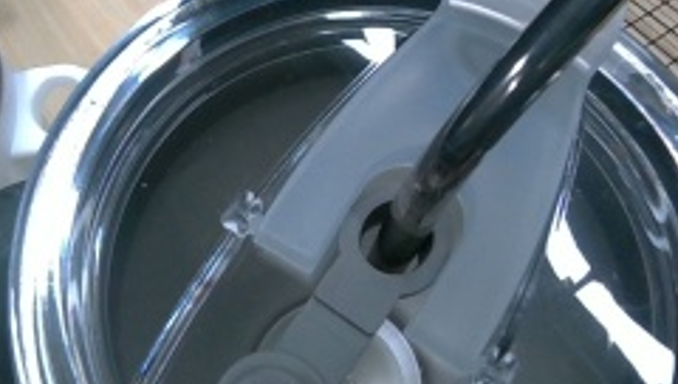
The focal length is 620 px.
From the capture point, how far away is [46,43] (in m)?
0.276

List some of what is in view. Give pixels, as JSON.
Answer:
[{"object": "clear lid", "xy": [185, 238]}]

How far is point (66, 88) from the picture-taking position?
6.66 inches

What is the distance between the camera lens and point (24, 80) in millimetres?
161

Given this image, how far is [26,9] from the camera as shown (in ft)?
0.932

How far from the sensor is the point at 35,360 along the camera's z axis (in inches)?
2.54

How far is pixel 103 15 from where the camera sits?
283 millimetres
